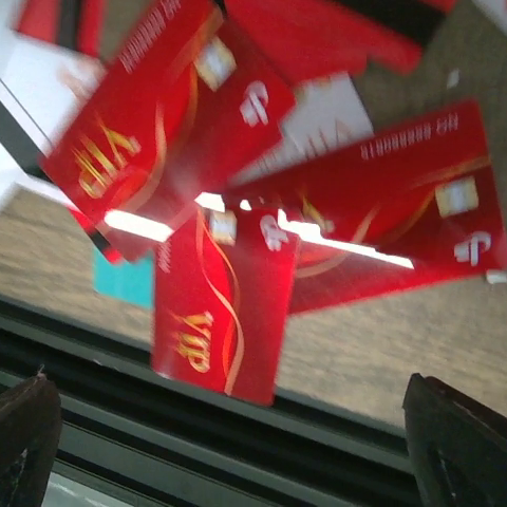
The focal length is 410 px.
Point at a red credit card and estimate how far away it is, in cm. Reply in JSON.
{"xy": [313, 39], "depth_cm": 11.9}
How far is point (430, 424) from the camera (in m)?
0.084
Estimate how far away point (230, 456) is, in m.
0.187
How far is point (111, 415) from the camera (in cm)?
19.7
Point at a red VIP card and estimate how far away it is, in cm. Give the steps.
Pixel: (223, 269)
Opposite edges: (156, 289), (287, 310)
Size in pixels = √((287 − 156)² + (310 − 289)²) = 133 px
Real size ≈ 5.3 cm
Depth = focal length × real size ÷ size in pixels = 410 × 5.3 ÷ 133 = 16.3 cm
